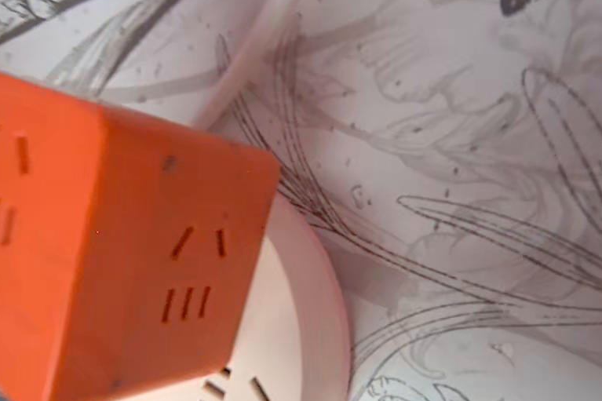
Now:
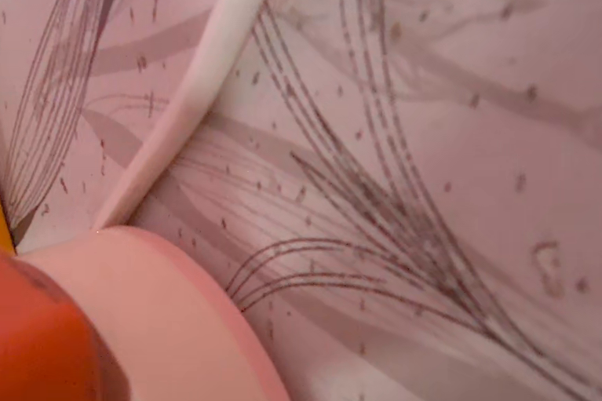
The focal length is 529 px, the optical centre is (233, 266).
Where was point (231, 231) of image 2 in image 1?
hidden
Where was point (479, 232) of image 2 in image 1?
[332, 184]
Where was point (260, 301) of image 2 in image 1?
hidden
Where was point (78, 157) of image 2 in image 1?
hidden
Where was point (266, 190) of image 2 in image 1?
hidden
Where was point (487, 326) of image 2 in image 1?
[334, 227]
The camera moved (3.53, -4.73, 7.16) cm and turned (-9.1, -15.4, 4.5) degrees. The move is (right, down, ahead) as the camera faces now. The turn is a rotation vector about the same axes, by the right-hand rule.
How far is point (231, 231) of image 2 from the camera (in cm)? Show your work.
Same point in image 1: hidden, so can't triangulate
Depth by eye ≈ 11.2 cm
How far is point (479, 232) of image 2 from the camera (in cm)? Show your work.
Same point in image 1: (332, 184)
Lens distortion: small
Without the rotation = (332, 184) rotated by (9.1, 15.4, -4.5) degrees = (487, 68)
Shift in y = 68 - 232 = -164 px
Pixels from centre = 68 - 266 = -198 px
Depth = (focal length · move down - pixels from centre · move ahead) / shift = (529 · (-4.73) - (-198) · 7.16) / (-164) = (-2502.17 - (-1417.68)) / (-164) = -1084.49 / (-164) = 6.6 cm
